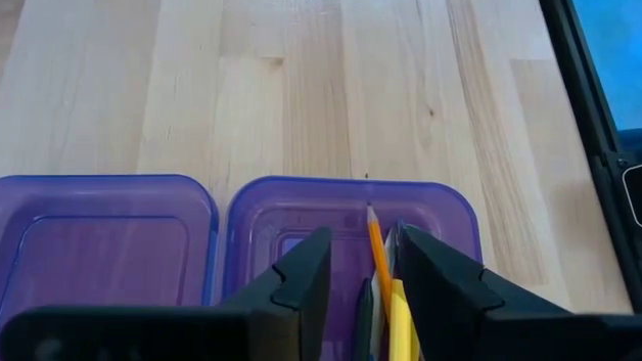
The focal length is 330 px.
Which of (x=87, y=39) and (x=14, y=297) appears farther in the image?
(x=87, y=39)

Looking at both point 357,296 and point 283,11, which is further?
point 283,11

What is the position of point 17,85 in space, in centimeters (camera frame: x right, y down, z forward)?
(-20.8, -6.5, 22.8)

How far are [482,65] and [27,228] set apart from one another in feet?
1.126

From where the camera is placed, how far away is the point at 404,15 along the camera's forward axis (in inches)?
11.15

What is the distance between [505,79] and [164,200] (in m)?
0.277

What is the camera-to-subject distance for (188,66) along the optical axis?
0.806 feet

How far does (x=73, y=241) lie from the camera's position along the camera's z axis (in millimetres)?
198

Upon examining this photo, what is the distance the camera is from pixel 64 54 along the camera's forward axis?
239 millimetres

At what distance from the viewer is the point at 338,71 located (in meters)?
0.258

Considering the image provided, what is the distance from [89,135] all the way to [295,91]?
0.144 metres

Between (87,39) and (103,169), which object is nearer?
(103,169)

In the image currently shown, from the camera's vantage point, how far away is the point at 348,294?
8.04 inches

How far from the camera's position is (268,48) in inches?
10.16

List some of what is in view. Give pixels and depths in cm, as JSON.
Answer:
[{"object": "orange pencil", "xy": [375, 245], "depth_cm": 20.8}]

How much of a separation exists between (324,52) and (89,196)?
0.192 metres

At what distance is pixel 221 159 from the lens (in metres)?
0.226

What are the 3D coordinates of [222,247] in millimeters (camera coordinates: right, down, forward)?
(-61, 42, 205)
